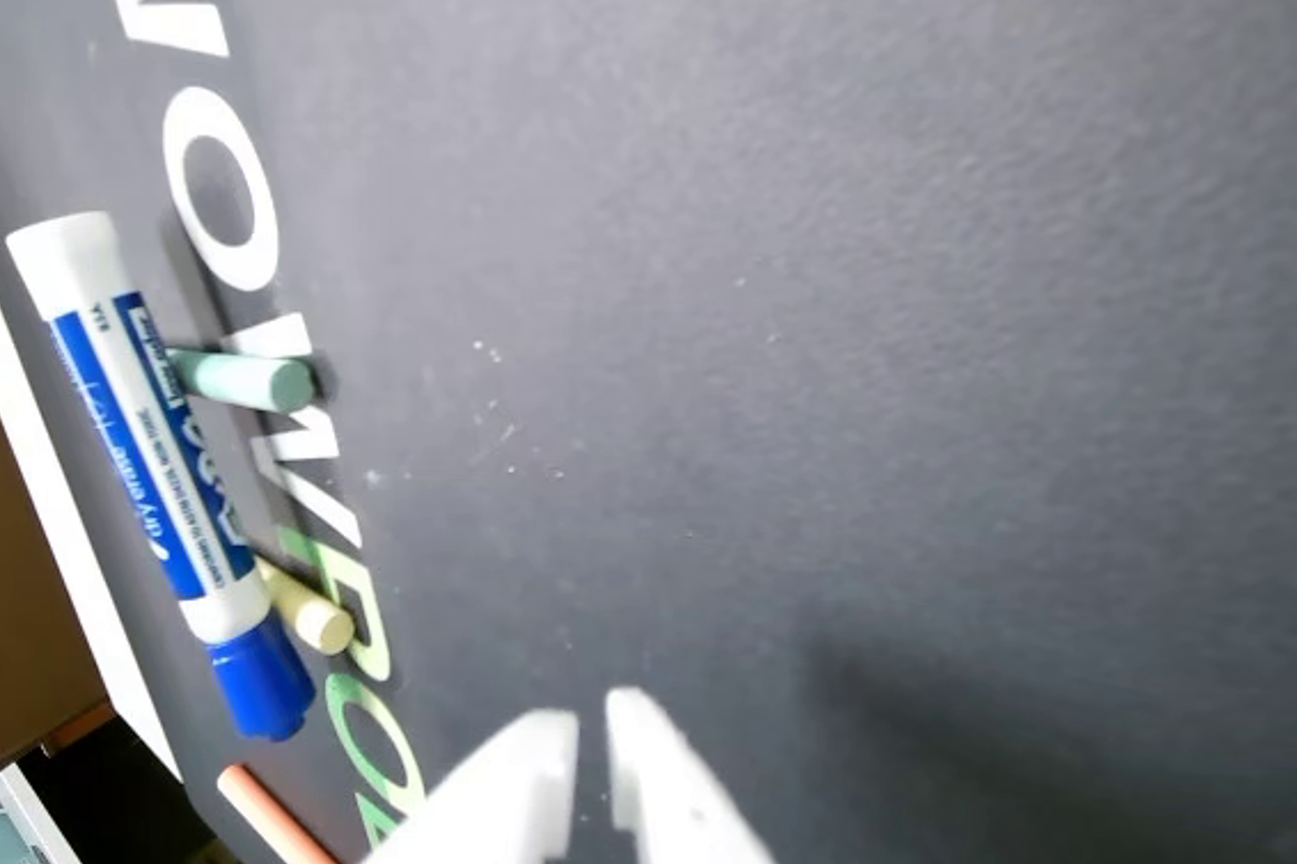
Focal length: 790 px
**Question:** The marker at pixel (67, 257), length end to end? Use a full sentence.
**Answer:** From one end to the other, the marker at pixel (67, 257) is roughly 11.7 cm.

